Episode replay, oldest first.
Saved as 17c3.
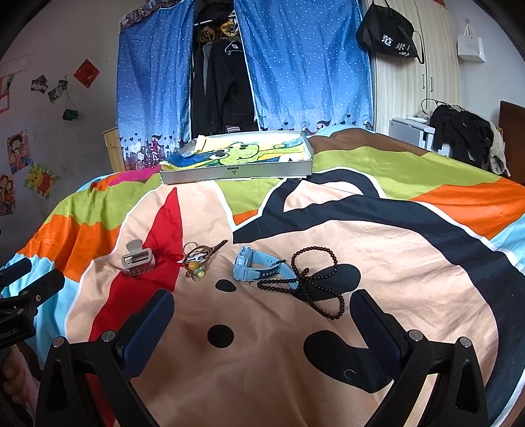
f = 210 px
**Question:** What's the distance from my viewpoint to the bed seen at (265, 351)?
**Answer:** Somewhere near 17.0 centimetres.

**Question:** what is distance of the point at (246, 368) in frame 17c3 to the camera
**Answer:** 15.6 centimetres, roughly.

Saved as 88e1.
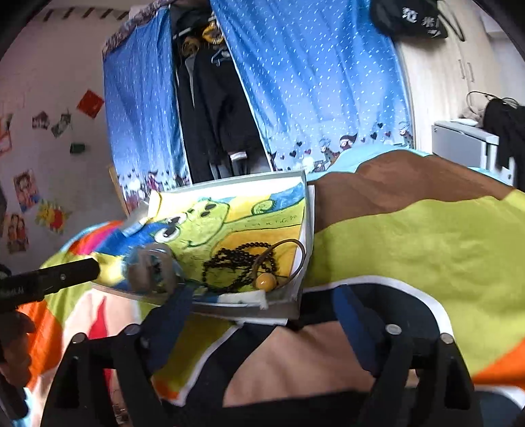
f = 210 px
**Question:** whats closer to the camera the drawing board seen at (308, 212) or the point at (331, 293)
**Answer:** The point at (331, 293) sits closer.

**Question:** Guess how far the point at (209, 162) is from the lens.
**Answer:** It's 100.1 centimetres away.

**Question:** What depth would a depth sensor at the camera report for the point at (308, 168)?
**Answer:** That's 87.0 centimetres.

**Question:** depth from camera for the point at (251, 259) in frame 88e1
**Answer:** The depth is 23.2 centimetres.

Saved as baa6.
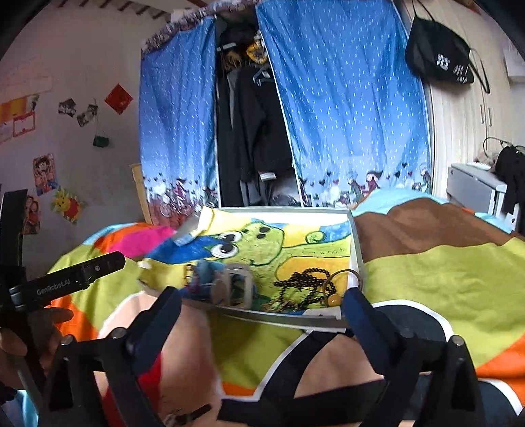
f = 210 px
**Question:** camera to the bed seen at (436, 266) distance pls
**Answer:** Somewhere near 23.2 centimetres.

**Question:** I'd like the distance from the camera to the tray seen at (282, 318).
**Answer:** It's about 22.0 centimetres away.

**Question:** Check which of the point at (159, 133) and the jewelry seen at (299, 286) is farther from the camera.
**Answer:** Looks like the point at (159, 133).

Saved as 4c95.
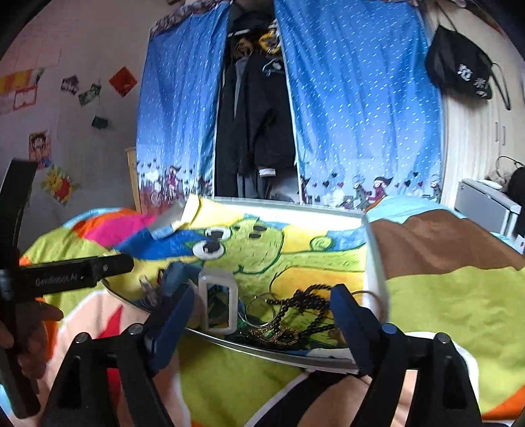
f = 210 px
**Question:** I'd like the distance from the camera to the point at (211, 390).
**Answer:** I'd say 13.8 centimetres.

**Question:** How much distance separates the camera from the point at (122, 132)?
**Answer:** 186.7 centimetres.

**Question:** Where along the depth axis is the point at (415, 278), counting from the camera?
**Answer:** Roughly 20.5 centimetres from the viewpoint.

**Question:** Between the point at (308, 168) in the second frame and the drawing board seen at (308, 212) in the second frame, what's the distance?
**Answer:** About 66.6 centimetres.

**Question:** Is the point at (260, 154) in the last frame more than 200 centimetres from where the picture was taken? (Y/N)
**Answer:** N

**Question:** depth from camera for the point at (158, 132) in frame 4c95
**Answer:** About 106.3 centimetres.

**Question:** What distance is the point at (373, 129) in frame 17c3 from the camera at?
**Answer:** Approximately 98.3 centimetres.

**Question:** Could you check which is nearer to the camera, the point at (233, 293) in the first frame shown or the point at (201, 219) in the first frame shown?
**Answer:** the point at (233, 293) in the first frame shown

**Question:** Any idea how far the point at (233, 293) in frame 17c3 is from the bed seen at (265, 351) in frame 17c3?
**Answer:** 9.5 centimetres

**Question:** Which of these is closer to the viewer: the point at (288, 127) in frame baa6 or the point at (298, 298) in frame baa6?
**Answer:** The point at (298, 298) in frame baa6, it seems.

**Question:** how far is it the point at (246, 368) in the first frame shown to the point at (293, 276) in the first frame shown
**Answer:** Approximately 15.3 centimetres.

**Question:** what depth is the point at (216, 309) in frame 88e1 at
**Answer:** The camera is 18.0 centimetres from the point at (216, 309) in frame 88e1.

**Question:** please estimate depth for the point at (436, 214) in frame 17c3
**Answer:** 26.9 centimetres or so.

